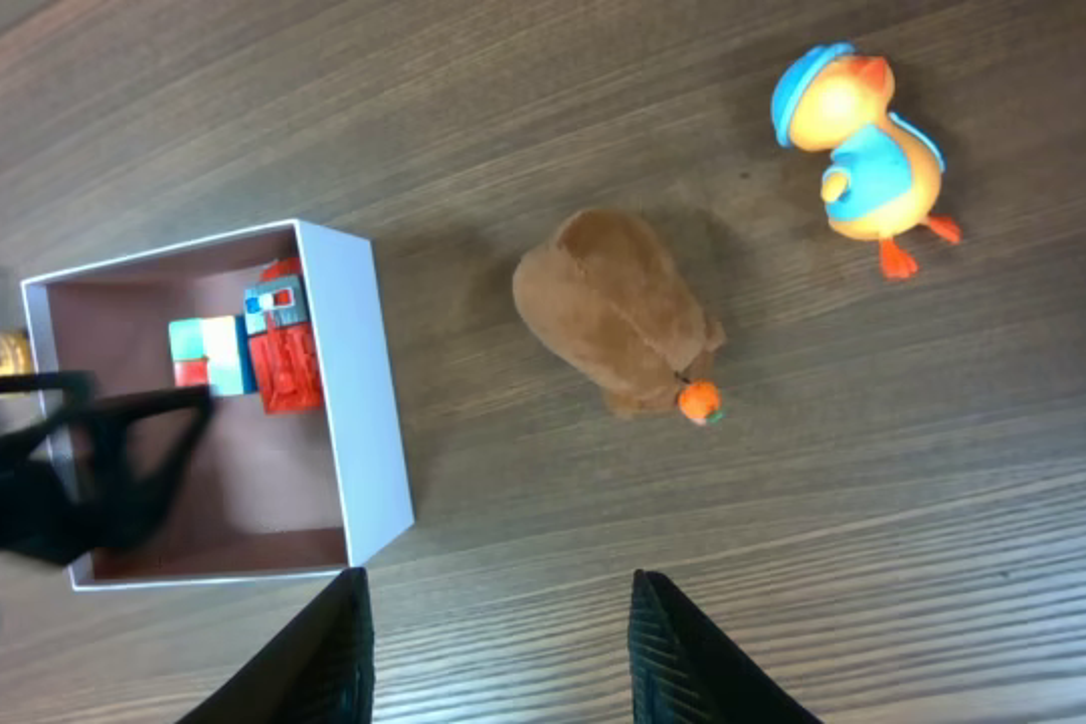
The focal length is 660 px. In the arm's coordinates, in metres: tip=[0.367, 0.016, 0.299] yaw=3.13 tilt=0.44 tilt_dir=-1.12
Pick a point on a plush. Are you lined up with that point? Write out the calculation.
Plush: at (608, 308)
Going straight down, the gripper lands at: (609, 406)
Offset right in the picture ~ 0.001 m
Offset up in the picture ~ 0.051 m
Picture right, in the arm's axes = (cos(yaw), sin(yaw)) = (cos(3.13), sin(3.13)) = (-1.000, 0.012)
Picture up, in the arm's axes = (-sin(yaw), cos(yaw)) = (-0.012, -1.000)
Move = offset right * picture right + offset up * picture up = 0.001 * (-1.000, 0.012) + 0.051 * (-0.012, -1.000) = (-0.002, -0.051) m
Target = tip + move = (0.367, 0.016) + (-0.002, -0.051) = (0.365, -0.035) m
Length of the move = sqrt((-0.002)**2 + (-0.051)**2) = 0.051 m
Lined up (within 0.02 m)? 0.051 >= 0.02, so no
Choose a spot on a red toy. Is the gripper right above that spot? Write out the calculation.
Red toy: at (278, 322)
Going straight down, the gripper lands at: (609, 406)
Offset right in the picture ~ -0.188 m
Offset up in the picture ~ 0.045 m
Picture right, in the arm's axes = (cos(yaw), sin(yaw)) = (cos(3.13), sin(3.13)) = (-1.000, 0.012)
Picture up, in the arm's axes = (-sin(yaw), cos(yaw)) = (-0.012, -1.000)
Move = offset right * picture right + offset up * picture up = -0.188 * (-1.000, 0.012) + 0.045 * (-0.012, -1.000) = (0.187, -0.047) m
Target = tip + move = (0.367, 0.016) + (0.187, -0.047) = (0.554, -0.031) m
Length of the move = sqrt(0.187**2 + (-0.047)**2) = 0.193 m
Lined up (within 0.02 m)? 0.193 >= 0.02, so no
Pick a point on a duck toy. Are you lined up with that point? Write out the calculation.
Duck toy: at (831, 117)
Going straight down, the gripper lands at: (609, 406)
Offset right in the picture ~ 0.108 m
Offset up in the picture ~ 0.148 m
Picture right, in the arm's axes = (cos(yaw), sin(yaw)) = (cos(3.13), sin(3.13)) = (-1.000, 0.012)
Picture up, in the arm's axes = (-sin(yaw), cos(yaw)) = (-0.012, -1.000)
Move = offset right * picture right + offset up * picture up = 0.108 * (-1.000, 0.012) + 0.148 * (-0.012, -1.000) = (-0.110, -0.147) m
Target = tip + move = (0.367, 0.016) + (-0.110, -0.147) = (0.257, -0.131) m
Length of the move = sqrt((-0.110)**2 + (-0.147)**2) = 0.184 m
Lined up (within 0.02 m)? 0.184 >= 0.02, so no
